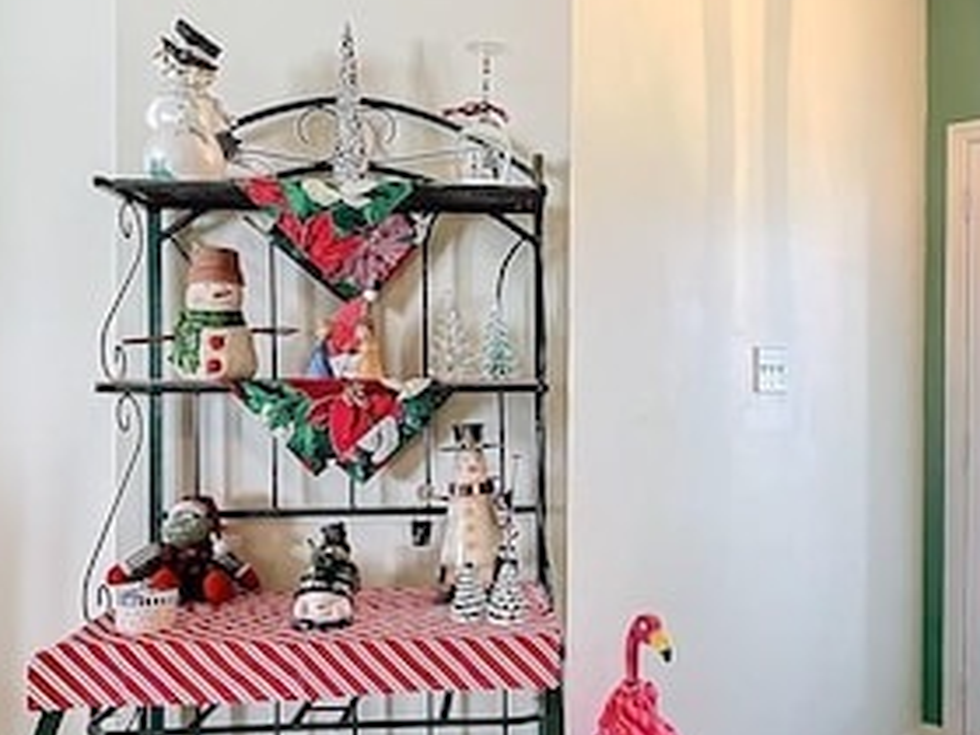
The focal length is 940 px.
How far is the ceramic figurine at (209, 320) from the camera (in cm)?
155.0
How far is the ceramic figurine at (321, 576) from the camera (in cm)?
148.5
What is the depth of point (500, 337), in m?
1.71
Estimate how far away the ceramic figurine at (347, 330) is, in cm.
160.1
